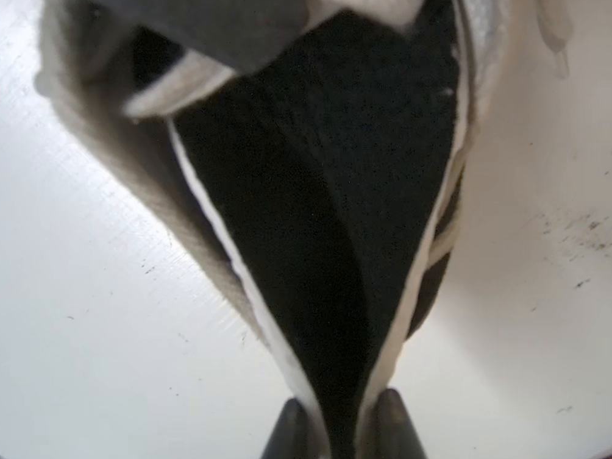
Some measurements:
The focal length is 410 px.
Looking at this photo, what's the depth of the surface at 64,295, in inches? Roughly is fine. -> 8 in
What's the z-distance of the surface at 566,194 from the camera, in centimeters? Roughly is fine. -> 18 cm
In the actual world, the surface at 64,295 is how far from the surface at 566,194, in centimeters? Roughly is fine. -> 23 cm
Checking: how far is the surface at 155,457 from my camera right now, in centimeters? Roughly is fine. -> 24 cm
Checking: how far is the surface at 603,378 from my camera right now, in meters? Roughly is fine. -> 0.23 m
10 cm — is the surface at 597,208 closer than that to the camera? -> No
